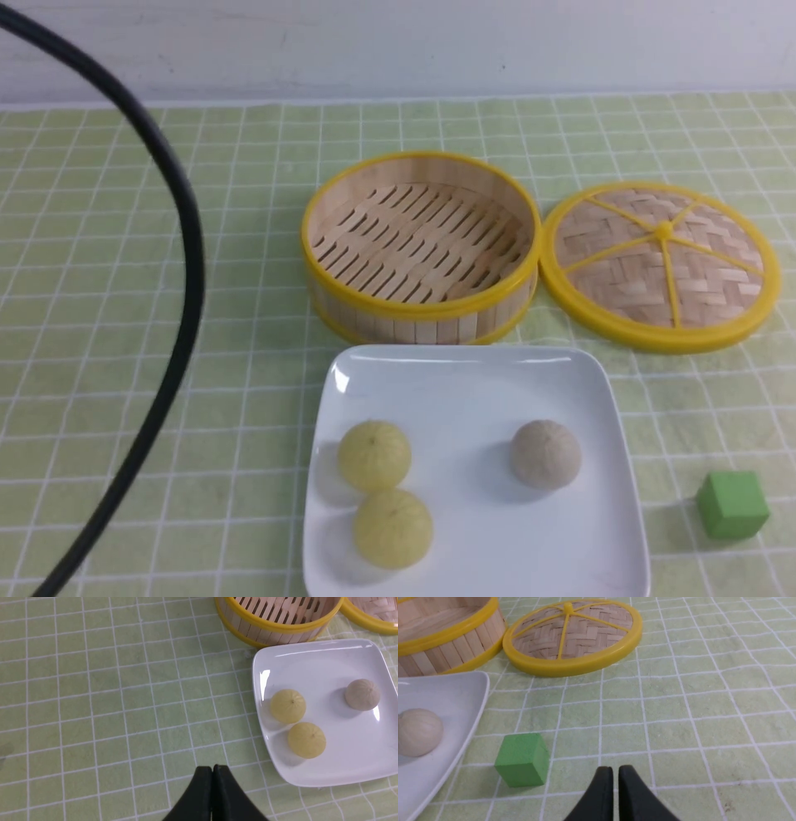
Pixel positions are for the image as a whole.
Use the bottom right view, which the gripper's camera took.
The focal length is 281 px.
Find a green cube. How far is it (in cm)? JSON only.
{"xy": [522, 759], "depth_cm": 24.3}
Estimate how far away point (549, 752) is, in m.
0.29
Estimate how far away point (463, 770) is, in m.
0.29
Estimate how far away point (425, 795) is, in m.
0.27
